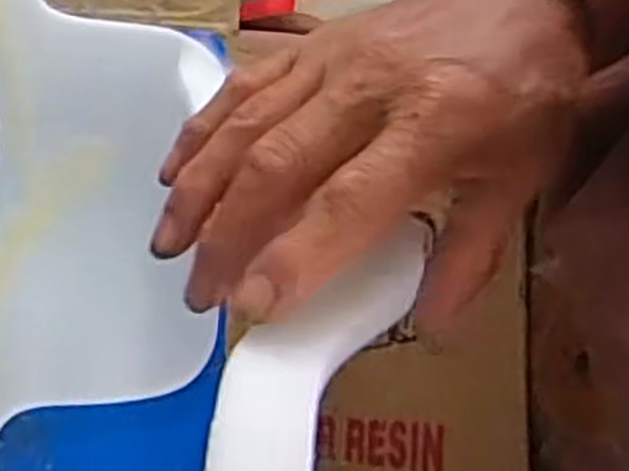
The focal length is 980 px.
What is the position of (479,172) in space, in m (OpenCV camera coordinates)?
(0.052, -0.021, 0.322)

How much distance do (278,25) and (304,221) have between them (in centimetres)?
39.6

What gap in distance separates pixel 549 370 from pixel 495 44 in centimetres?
21.0

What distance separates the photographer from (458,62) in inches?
12.01

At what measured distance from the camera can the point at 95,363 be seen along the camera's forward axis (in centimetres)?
49.0

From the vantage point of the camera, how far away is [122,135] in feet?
1.663

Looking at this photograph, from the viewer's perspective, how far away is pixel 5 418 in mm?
480

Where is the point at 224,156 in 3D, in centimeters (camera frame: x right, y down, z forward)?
(-2.9, -2.5, 30.9)

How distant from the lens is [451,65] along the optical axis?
304 mm

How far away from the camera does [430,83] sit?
30.0 cm

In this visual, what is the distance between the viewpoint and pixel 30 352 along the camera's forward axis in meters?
0.486

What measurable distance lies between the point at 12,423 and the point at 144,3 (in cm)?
23.2

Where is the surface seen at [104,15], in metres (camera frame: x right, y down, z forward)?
(-0.115, -0.120, 0.518)

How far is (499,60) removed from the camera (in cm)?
31.3

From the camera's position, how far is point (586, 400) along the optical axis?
0.448m
